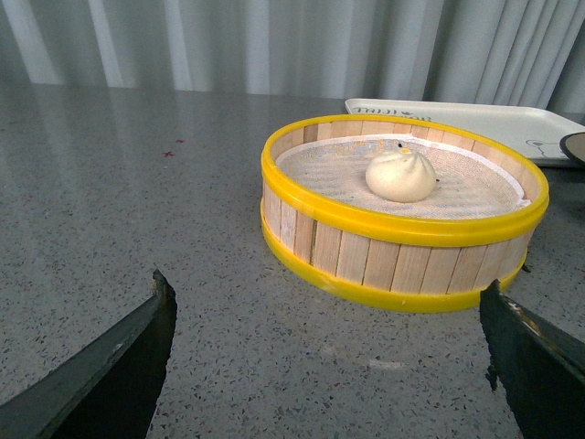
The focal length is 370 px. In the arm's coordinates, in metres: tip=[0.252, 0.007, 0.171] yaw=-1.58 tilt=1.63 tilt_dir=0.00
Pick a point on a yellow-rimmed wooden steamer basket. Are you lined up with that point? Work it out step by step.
Yellow-rimmed wooden steamer basket: at (402, 265)
Where the gripper would land if lowered straight down: below the picture
Error right in the picture ≈ 0.058 m
Error up in the picture ≈ 0.102 m
Picture right, in the arm's axes = (cos(yaw), sin(yaw)) = (cos(-1.58), sin(-1.58)) = (-0.009, -1.000)
Picture up, in the arm's axes = (-sin(yaw), cos(yaw)) = (1.000, -0.009)
Move = error right * picture right + error up * picture up = 0.058 * (-0.009, -1.000) + 0.102 * (1.000, -0.009) = (0.101, -0.059) m
Goal = tip + move = (0.252, 0.007) + (0.101, -0.059) = (0.353, -0.052) m
Distance to move = sqrt(0.101^2 + (-0.059)^2) = 0.117 m
Lined up (within 0.02 m)? 0.117 >= 0.02, so no
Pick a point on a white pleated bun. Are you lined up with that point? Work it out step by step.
White pleated bun: at (400, 176)
Where the gripper would land if lowered straight down: below the picture
Error right in the picture ≈ 0.078 m
Error up in the picture ≈ 0.195 m
Picture right, in the arm's axes = (cos(yaw), sin(yaw)) = (cos(-1.58), sin(-1.58)) = (-0.009, -1.000)
Picture up, in the arm's axes = (-sin(yaw), cos(yaw)) = (1.000, -0.009)
Move = error right * picture right + error up * picture up = 0.078 * (-0.009, -1.000) + 0.195 * (1.000, -0.009) = (0.194, -0.080) m
Goal = tip + move = (0.252, 0.007) + (0.194, -0.080) = (0.446, -0.073) m
Distance to move = sqrt(0.194^2 + (-0.080)^2) = 0.210 m
Lined up (within 0.02 m)? 0.210 >= 0.02, so no
